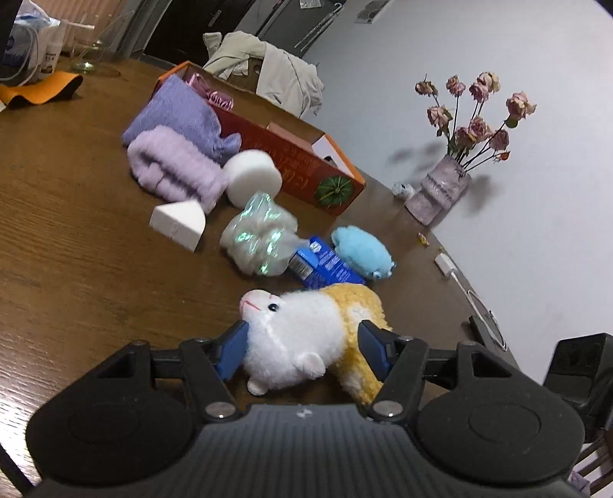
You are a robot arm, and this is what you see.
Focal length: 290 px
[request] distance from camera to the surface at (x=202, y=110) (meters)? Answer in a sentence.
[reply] The camera sees the surface at (x=202, y=110) at a depth of 0.270 meters.
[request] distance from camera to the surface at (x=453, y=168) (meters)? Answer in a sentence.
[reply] The camera sees the surface at (x=453, y=168) at a depth of 0.794 meters.
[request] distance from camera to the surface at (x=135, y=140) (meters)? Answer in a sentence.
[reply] The camera sees the surface at (x=135, y=140) at a depth of 0.210 meters.
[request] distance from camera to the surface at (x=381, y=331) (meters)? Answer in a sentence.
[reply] The camera sees the surface at (x=381, y=331) at a depth of 0.127 meters.
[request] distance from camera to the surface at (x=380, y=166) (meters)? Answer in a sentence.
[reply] The camera sees the surface at (x=380, y=166) at a depth of 1.253 meters.
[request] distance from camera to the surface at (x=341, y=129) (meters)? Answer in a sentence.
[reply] The camera sees the surface at (x=341, y=129) at a depth of 1.593 meters.
